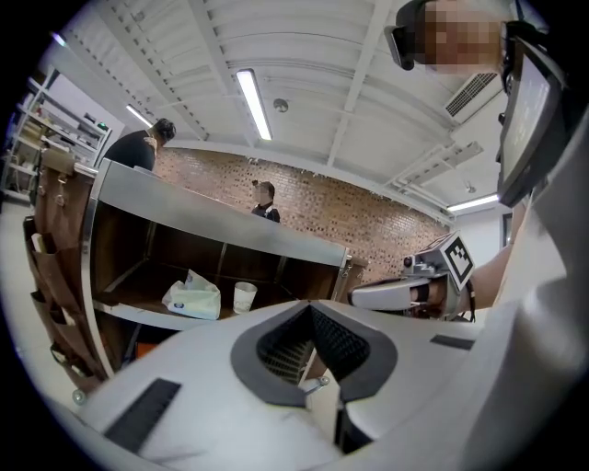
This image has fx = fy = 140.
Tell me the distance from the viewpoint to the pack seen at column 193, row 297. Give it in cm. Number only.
30.1
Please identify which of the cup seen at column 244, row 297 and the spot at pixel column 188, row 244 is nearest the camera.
cup seen at column 244, row 297
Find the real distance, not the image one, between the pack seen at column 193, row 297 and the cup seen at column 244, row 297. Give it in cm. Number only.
14.4
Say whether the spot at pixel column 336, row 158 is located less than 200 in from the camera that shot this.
Yes
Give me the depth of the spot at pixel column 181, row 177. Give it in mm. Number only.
2317
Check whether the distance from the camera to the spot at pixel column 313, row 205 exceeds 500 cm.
No
